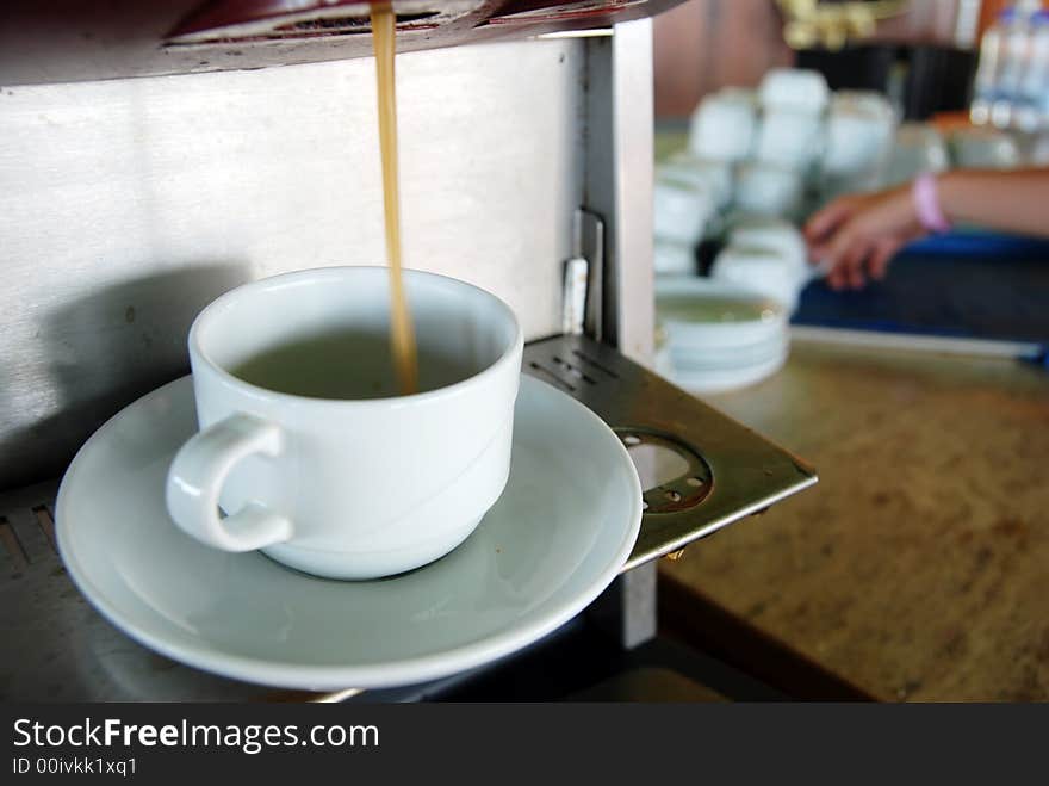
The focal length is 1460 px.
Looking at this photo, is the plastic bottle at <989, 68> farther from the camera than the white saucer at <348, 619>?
yes
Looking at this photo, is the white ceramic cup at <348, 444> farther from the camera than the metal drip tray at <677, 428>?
no
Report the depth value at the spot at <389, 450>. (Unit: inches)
roughly 15.2in
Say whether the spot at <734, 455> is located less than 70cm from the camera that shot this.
yes
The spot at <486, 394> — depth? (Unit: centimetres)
roughly 39.7cm
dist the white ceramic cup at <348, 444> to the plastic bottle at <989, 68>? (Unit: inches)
roughly 72.6in
